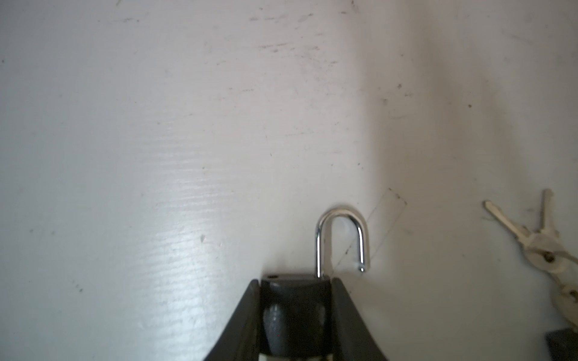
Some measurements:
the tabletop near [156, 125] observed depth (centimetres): 12
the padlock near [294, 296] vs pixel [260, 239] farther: pixel [260, 239]
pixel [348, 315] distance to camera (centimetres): 7
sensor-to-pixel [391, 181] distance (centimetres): 11
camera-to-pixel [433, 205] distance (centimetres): 11
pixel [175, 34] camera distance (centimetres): 13
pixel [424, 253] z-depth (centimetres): 10
